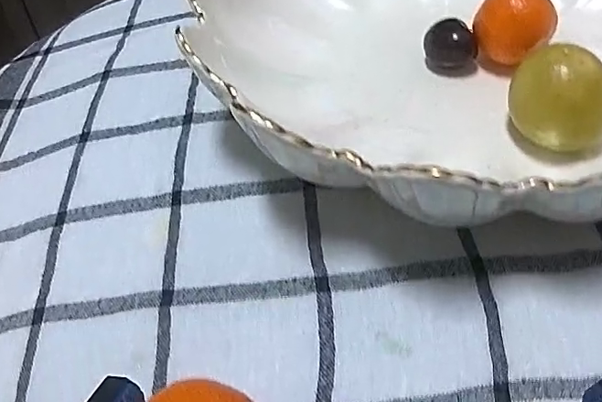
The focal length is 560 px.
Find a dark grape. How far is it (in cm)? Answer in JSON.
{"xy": [448, 46], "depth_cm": 26.3}
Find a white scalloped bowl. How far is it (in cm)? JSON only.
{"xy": [332, 33], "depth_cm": 30.2}
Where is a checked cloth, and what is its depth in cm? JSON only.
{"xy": [277, 298], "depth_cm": 20.9}
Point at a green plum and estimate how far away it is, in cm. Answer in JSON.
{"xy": [560, 95], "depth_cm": 21.3}
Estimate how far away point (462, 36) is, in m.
0.262
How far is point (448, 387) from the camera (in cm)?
18.5
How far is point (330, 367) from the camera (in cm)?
19.2
